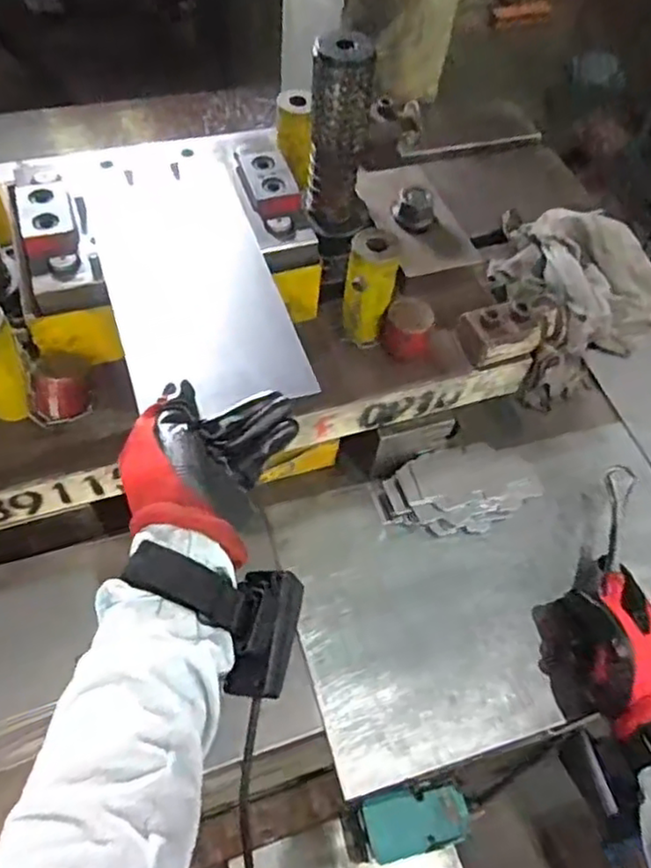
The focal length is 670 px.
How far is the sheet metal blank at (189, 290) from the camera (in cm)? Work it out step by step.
Edge pixels: (159, 183), (218, 413)
Actual span ≈ 18.0 cm
Apparent span = sqrt((218 - 159)^2 + (413 - 183)^2) = 237 px
Depth = focal length * actual span / apparent span = 670 * 18.0 / 237 = 50.9 cm
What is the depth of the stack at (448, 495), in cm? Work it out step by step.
Edge pixels: (377, 505), (541, 483)
Actual span ≈ 16.1 cm
Apparent span = sqrt((541 - 377)^2 + (505 - 483)^2) = 165 px
Depth = focal length * actual span / apparent span = 670 * 16.1 / 165 = 65.4 cm
